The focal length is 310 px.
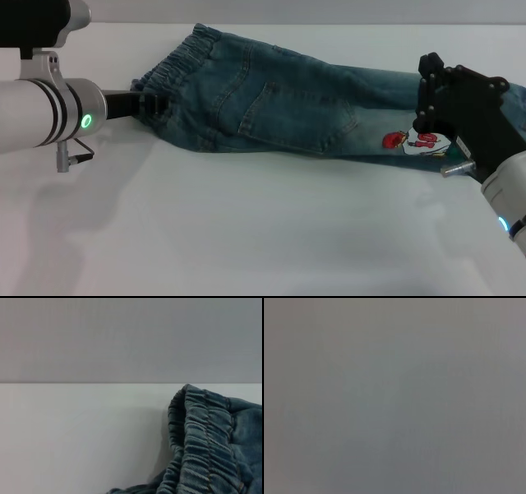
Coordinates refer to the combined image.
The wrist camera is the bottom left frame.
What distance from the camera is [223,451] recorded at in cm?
22.7

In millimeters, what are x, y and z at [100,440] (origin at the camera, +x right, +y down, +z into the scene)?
(-28, 41, 286)

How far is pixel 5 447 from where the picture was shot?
26.3 centimetres

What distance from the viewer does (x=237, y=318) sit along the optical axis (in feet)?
1.06

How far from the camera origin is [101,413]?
31.3cm

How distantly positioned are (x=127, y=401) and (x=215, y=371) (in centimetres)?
11.4

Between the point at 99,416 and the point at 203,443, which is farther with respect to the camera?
the point at 99,416

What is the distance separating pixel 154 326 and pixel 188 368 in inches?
2.91

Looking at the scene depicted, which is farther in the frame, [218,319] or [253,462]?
[218,319]

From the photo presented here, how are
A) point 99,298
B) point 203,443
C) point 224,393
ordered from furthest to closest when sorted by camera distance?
1. point 224,393
2. point 99,298
3. point 203,443

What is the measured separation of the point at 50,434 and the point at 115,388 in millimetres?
95

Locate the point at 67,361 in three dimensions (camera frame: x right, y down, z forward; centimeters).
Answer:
(-6.5, -3.6, 32.0)

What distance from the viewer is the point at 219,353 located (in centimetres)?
35.3

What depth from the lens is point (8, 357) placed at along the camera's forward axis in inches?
11.98

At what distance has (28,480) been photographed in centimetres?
24.4

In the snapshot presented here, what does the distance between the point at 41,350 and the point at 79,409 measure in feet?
0.22

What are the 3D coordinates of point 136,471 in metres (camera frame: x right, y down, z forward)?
(0.005, 0.064, 0.269)

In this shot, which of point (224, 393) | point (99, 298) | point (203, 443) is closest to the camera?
point (203, 443)

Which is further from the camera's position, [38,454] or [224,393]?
[224,393]

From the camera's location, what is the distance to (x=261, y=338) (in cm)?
34.7

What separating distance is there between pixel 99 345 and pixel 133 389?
65 millimetres

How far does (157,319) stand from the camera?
0.31 meters

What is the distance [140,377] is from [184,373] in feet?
0.17
